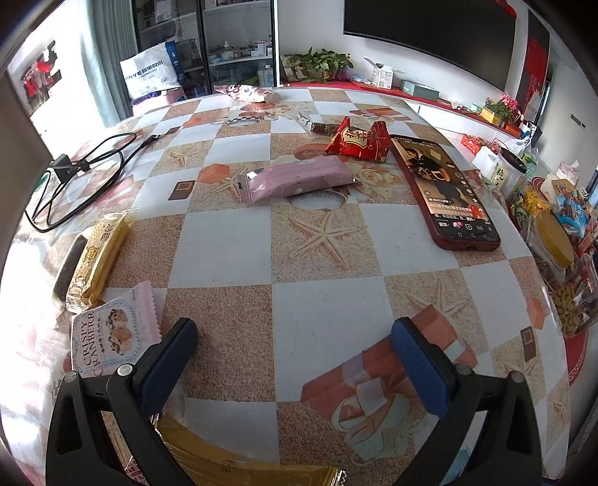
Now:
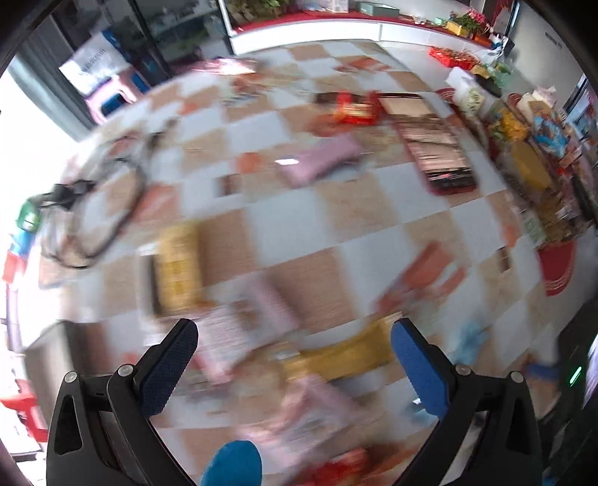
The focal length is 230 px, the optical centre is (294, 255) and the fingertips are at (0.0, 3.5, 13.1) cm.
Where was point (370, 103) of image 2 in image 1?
[376, 137]
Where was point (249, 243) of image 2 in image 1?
[171, 254]
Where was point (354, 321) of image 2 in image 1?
[265, 403]
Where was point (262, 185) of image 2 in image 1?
[215, 196]
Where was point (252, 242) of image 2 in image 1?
[175, 254]
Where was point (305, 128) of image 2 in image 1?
[293, 152]
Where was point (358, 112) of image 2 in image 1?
[358, 139]
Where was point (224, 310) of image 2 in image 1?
[100, 314]
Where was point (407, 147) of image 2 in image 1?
[412, 188]
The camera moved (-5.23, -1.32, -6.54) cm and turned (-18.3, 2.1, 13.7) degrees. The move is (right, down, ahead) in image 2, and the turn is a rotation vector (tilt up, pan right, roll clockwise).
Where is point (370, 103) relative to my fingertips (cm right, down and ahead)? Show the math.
Same point in image 1: (376, 137)
Lens distortion: too large to triangulate
Depth by eye ≈ 22.8 cm
Right of the camera ≈ 9.4 cm
Down from the camera ≈ -18.8 cm
From the fingertips = (right, down, depth) - fingertips = (9.4, -18.8, 22.8) - (0.0, 3.5, 13.1) = (9.4, -22.3, 9.7) cm
Between the fingers? no
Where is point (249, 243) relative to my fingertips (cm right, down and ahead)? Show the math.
Same point in image 1: (171, 254)
Lens distortion: too large to triangulate
Depth by eye ≈ 19.8 cm
Right of the camera = (x - centre x) * depth / focal length = (249 - 294) * 19.8 / 230 = -3.9 cm
Down from the camera = (y - centre y) * depth / focal length = (243 - 255) * 19.8 / 230 = -1.0 cm
From the fingertips = (right, down, depth) - fingertips = (-3.9, -1.0, 19.8) - (0.0, 3.5, 13.1) = (-3.9, -4.5, 6.7) cm
Between the fingers? no
